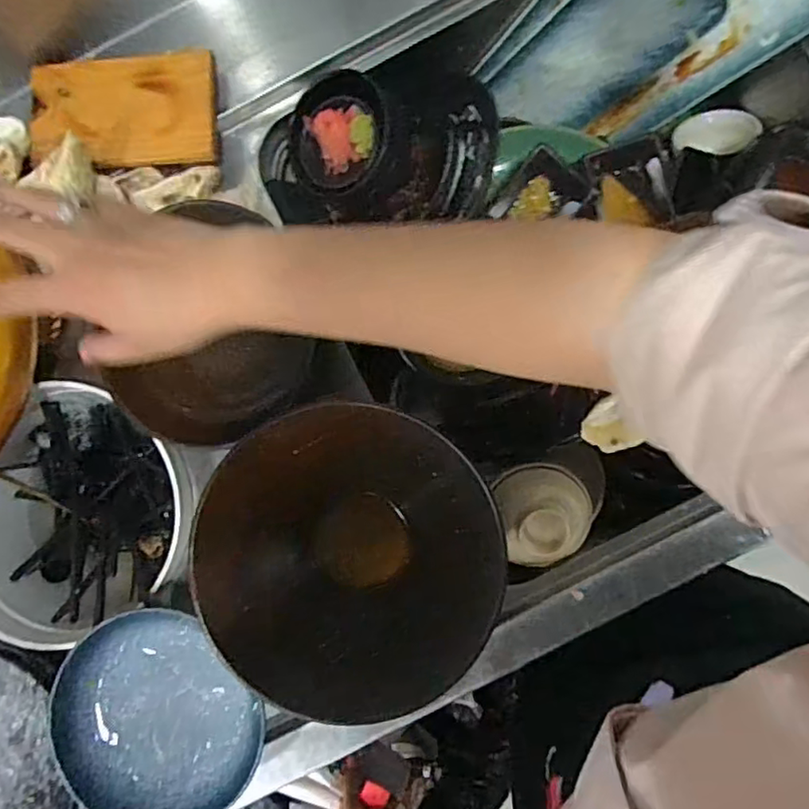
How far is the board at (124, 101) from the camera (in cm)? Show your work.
Opposite edges: (32, 116), (216, 106)
Real span ≈ 17.0 cm
Span in pixels = √((216 - 32)² + (116 - 106)²) = 184 px
Focal length ≈ 600 px
Distance from the camera = focal length · real span / span in pixels = 600 · 17.0 / 184 = 55.4 cm
